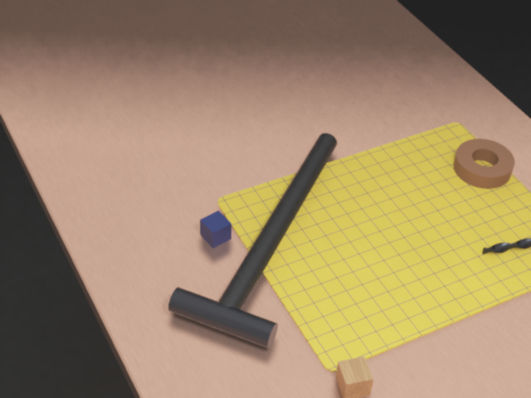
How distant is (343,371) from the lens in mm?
848

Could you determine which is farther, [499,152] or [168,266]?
[499,152]

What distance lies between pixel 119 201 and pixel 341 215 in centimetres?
25.7

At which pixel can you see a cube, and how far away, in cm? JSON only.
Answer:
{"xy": [354, 377], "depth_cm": 84.3}

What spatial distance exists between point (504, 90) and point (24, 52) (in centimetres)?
156.2

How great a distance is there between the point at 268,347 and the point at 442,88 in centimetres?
50.3

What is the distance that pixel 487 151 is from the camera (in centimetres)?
109.7

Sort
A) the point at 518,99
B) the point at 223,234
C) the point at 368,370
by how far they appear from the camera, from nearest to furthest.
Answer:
the point at 368,370, the point at 223,234, the point at 518,99

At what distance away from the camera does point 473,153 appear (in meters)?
1.094

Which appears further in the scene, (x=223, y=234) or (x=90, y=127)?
(x=90, y=127)

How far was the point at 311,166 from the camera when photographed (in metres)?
1.056

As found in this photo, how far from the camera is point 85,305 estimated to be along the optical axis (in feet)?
6.114

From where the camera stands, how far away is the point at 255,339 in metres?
0.885

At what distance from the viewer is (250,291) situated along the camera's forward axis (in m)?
0.930

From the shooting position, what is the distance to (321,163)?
3.503ft

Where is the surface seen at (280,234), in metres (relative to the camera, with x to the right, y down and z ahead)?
(0.016, 0.039, 0.982)

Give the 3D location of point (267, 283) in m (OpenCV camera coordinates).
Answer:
(0.002, 0.091, 0.957)

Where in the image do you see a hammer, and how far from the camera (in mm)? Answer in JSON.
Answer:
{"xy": [256, 260], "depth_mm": 947}

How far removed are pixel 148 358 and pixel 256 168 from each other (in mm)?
301
